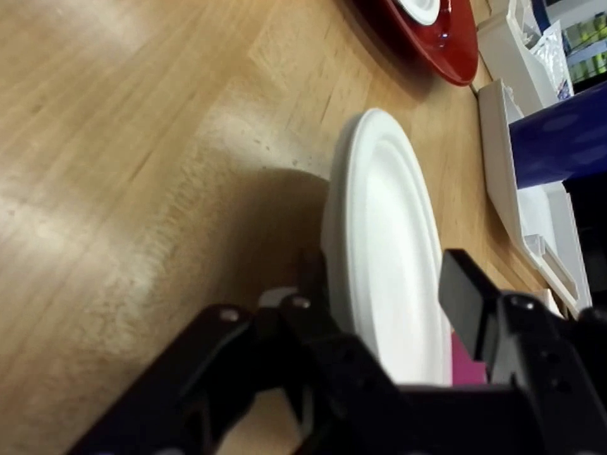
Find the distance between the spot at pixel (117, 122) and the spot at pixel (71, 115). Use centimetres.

1.5 cm

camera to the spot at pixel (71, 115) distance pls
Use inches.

5.3 in

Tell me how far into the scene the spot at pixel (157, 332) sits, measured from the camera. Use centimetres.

13.9 cm

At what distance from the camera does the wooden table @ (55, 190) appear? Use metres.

0.126 m

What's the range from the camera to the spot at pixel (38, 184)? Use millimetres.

123 mm

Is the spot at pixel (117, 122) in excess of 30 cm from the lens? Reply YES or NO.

NO

